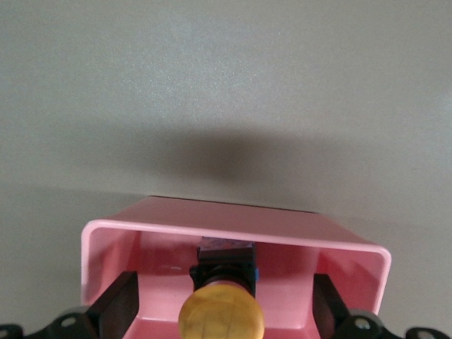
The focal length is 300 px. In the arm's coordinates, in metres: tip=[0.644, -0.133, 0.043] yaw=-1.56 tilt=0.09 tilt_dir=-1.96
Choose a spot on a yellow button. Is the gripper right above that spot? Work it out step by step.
Yellow button: pixel (221, 317)
Spot straight below the gripper: (228, 280)
Offset right in the picture ≈ -0.004 m
Offset up in the picture ≈ 0.004 m
Picture right, in the arm's axes = (cos(yaw), sin(yaw)) = (cos(-1.56), sin(-1.56)) = (0.011, -1.000)
Picture up, in the arm's axes = (-sin(yaw), cos(yaw)) = (1.000, 0.011)
Move = offset right * picture right + offset up * picture up = -0.004 * (0.011, -1.000) + 0.004 * (1.000, 0.011) = (0.004, 0.004) m
Target = tip + move = (0.644, -0.133) + (0.004, 0.004) = (0.648, -0.129) m
Length of the move = sqrt(0.004^2 + 0.004^2) = 0.006 m
Lined up (within 0.02 m)? 0.006 < 0.02, so yes
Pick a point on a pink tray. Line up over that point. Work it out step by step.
Pink tray: pixel (151, 238)
Spot straight below the gripper: (228, 280)
Offset right in the picture ≈ -0.051 m
Offset up in the picture ≈ 0.010 m
Picture right, in the arm's axes = (cos(yaw), sin(yaw)) = (cos(-1.56), sin(-1.56)) = (0.011, -1.000)
Picture up, in the arm's axes = (-sin(yaw), cos(yaw)) = (1.000, 0.011)
Move = offset right * picture right + offset up * picture up = -0.051 * (0.011, -1.000) + 0.010 * (1.000, 0.011) = (0.009, 0.051) m
Target = tip + move = (0.644, -0.133) + (0.009, 0.051) = (0.653, -0.082) m
Length of the move = sqrt(0.009^2 + 0.051^2) = 0.052 m
Lined up before moving (within 0.02 m)? 0.052 >= 0.02, so no
